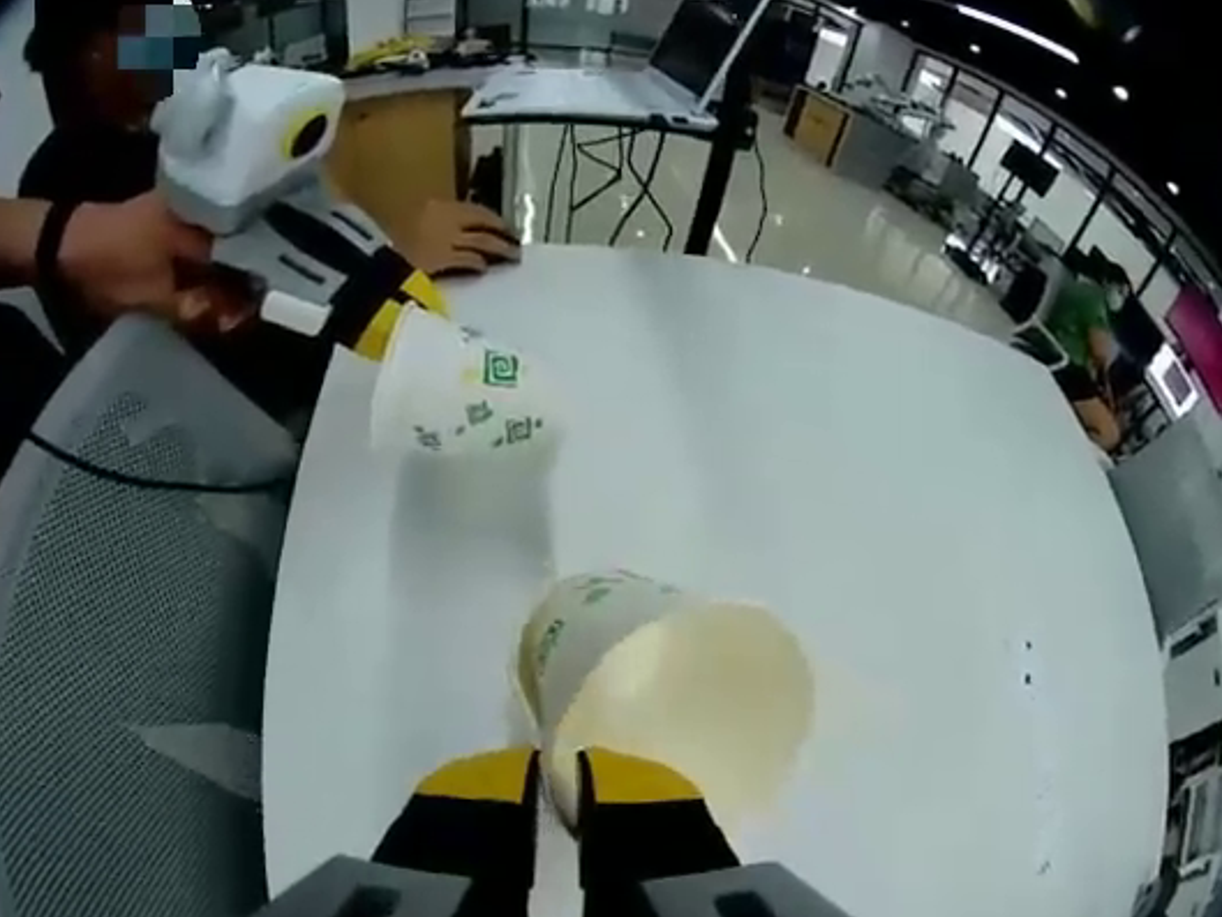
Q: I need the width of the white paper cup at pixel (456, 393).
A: 4.9 cm
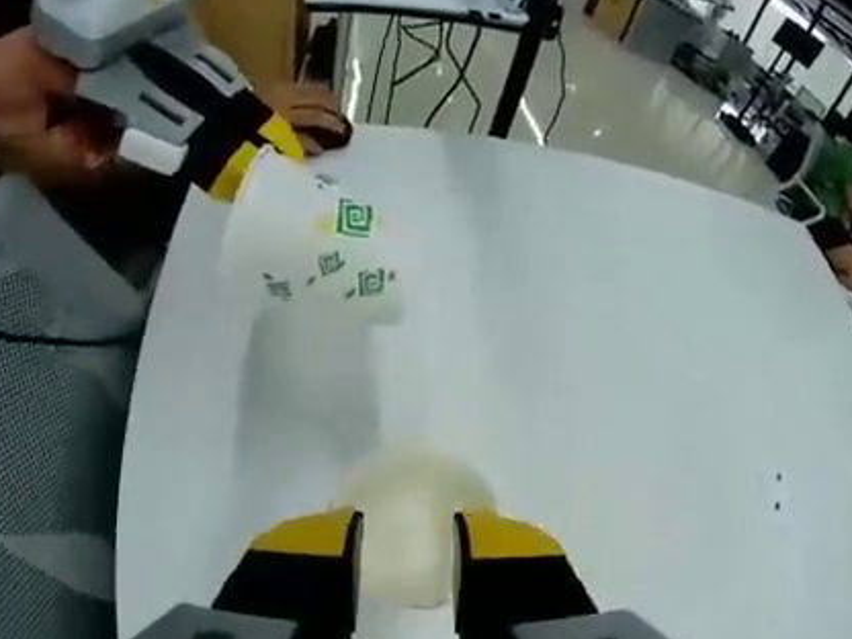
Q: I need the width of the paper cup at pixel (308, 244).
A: 4.9 cm
